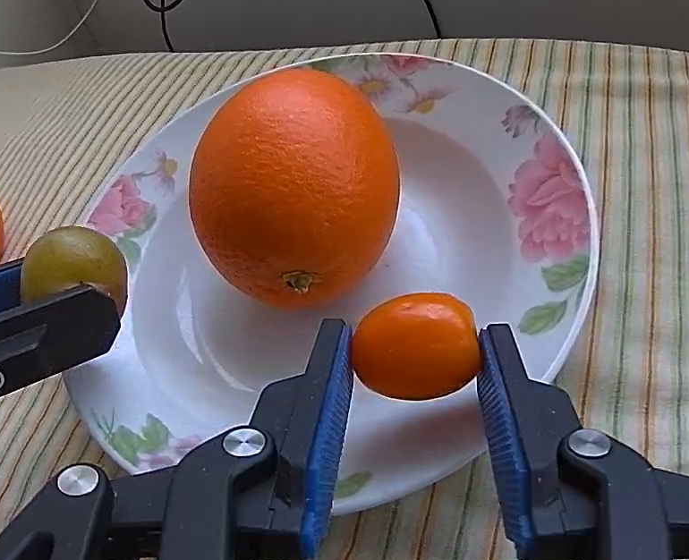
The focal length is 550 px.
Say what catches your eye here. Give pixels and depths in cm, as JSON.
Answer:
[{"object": "small kumquat", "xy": [417, 347], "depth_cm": 11.2}, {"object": "green-yellow plum", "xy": [75, 265], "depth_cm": 13.6}, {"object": "floral white plate", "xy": [495, 163], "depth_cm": 17.8}, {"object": "big orange", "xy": [293, 185], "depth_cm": 14.1}]

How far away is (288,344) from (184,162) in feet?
0.301

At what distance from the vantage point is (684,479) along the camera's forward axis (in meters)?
0.073

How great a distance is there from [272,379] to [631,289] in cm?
11.8

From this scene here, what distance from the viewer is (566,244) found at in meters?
0.144

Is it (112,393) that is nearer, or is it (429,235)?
(112,393)

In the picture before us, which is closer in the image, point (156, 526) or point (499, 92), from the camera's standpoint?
point (156, 526)

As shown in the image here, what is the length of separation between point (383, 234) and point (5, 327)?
0.104m

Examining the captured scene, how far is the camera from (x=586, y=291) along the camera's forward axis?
0.130 m

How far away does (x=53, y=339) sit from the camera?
119 mm

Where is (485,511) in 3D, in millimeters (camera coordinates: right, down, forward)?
(36, 64, 137)

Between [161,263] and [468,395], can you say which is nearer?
[468,395]

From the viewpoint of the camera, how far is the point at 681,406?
0.135 metres

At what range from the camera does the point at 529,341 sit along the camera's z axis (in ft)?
0.441

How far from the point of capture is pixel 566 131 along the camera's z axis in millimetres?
206

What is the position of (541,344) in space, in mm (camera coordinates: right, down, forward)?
(48, 17, 130)

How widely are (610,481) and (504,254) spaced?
0.328 ft

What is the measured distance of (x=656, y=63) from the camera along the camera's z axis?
21.2cm
